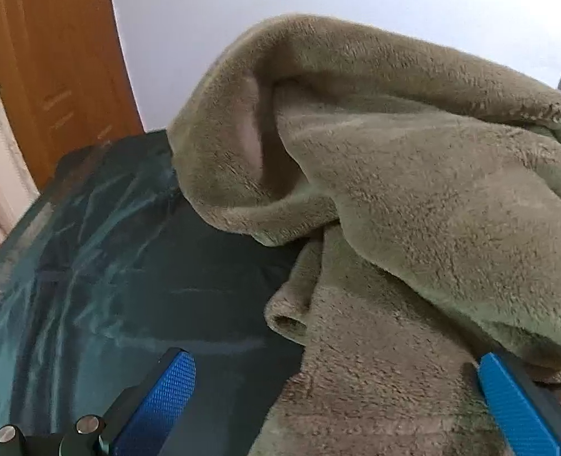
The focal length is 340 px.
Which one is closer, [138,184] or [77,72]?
[138,184]

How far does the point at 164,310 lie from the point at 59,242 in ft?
0.59

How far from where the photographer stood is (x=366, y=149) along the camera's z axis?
16.3 cm

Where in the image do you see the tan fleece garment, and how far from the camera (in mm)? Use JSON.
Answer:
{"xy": [427, 218], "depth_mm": 135}

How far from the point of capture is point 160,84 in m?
1.30

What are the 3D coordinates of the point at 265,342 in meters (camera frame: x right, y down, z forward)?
(-0.011, 0.072, 0.209)

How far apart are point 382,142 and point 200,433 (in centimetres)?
19.0

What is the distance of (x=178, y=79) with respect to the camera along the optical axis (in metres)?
1.28

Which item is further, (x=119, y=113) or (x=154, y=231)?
(x=119, y=113)

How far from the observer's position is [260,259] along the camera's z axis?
0.26m

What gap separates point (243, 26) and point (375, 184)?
1263 millimetres

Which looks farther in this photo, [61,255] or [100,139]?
[100,139]

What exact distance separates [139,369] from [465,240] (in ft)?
0.70

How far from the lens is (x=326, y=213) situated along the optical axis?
0.718 feet

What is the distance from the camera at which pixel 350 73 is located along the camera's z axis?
0.20 m

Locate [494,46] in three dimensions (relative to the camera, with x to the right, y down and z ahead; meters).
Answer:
(0.869, -0.811, 1.097)

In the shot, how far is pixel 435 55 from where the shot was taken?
6.95 inches

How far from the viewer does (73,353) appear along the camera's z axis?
8.36 inches
